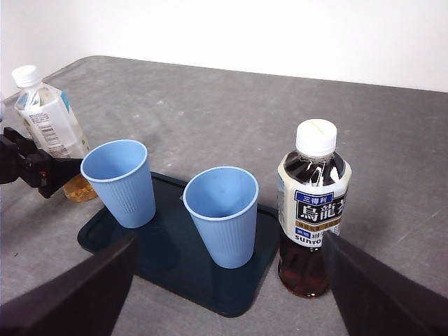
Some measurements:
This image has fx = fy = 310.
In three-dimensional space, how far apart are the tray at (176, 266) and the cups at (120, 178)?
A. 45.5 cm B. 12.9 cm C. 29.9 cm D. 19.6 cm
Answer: B. 12.9 cm
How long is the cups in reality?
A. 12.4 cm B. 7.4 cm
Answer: A. 12.4 cm
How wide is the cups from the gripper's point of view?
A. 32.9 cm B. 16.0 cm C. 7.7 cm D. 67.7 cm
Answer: C. 7.7 cm
